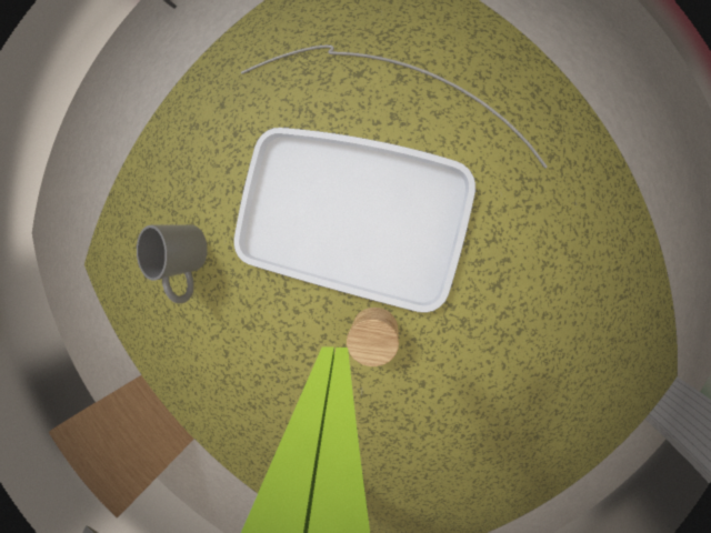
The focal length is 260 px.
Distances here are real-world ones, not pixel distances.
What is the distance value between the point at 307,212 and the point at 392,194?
0.095 meters

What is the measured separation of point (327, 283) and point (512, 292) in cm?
21.2

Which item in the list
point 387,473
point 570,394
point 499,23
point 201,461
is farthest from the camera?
point 201,461

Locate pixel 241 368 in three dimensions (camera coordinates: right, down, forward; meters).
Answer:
(-0.162, 0.144, 0.323)

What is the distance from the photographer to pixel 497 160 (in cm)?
24.3

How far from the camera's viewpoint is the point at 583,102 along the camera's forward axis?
0.206 m

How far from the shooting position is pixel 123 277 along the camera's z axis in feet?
1.131

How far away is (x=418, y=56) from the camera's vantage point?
236 millimetres

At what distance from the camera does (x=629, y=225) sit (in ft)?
0.716

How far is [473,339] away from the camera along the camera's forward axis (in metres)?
0.273

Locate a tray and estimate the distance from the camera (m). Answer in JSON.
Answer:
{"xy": [356, 215], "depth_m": 0.271}

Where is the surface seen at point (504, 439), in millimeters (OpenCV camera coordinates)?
(227, 262, 284)

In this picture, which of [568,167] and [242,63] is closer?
[568,167]

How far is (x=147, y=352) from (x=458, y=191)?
56.9 cm

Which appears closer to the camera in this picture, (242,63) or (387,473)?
(242,63)

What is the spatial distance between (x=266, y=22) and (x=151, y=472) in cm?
252.7

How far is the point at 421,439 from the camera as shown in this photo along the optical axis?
11.84 inches

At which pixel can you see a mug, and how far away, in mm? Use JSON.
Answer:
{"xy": [179, 254], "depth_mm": 254}

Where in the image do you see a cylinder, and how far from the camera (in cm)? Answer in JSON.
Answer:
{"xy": [373, 337], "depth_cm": 24.3}

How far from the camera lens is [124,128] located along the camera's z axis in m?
1.335
